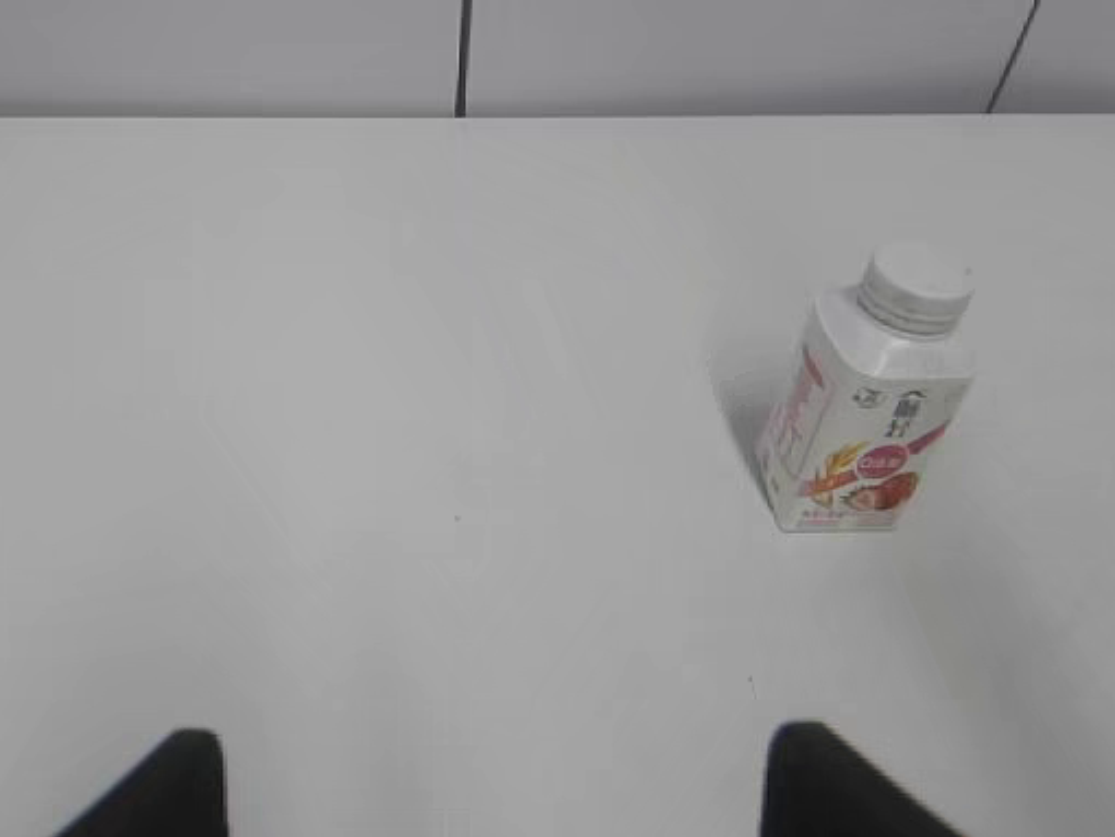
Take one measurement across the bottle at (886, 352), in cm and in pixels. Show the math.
Actual size ≈ 11.4 cm
Edge pixels: (818, 533), (928, 245)
Apparent size = √((928 - 818)² + (533 - 245)²) = 308 px
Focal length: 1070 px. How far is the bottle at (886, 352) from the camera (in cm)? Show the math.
Distance = focal length × actual size / apparent size = 1070 × 11.4 / 308 = 39.6 cm
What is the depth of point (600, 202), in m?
0.58
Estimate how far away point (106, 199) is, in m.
0.56
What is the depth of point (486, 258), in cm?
54.2
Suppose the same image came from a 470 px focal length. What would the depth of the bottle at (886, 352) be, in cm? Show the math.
Distance = focal length × actual size / apparent size = 470 × 11.4 / 308 = 17.4 cm
